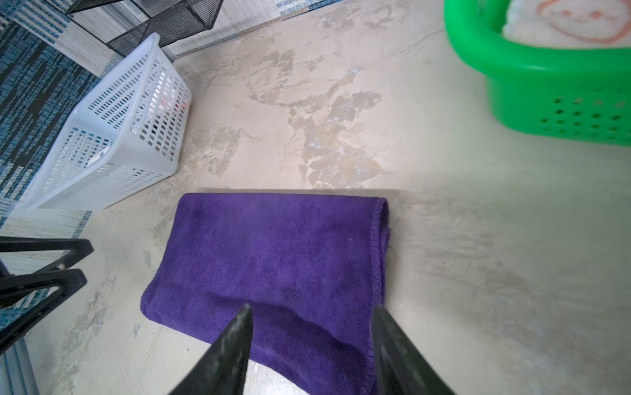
Question: Suppose a robot drags the perforated green plastic basket at pixel (564,76) a little to the left. Relative to the image, is that toward the centre or away from the centre?
Answer: Toward the centre.

Question: With the least rotation, the arm should get the perforated green plastic basket at pixel (564,76) off the edge of the image. Should the camera yaw left or right?
Answer: Left.

